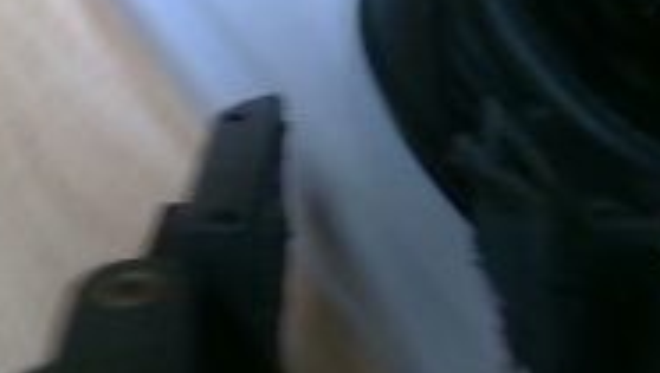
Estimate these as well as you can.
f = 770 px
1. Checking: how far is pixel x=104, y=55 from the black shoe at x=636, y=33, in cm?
Around 8.6 cm.
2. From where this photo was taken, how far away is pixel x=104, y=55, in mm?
Around 131 mm.
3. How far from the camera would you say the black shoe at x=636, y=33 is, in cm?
Around 11.3 cm.
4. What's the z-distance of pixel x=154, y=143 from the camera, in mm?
Around 128 mm.
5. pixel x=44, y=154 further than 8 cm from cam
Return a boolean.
True
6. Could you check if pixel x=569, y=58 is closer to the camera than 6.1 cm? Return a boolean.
False
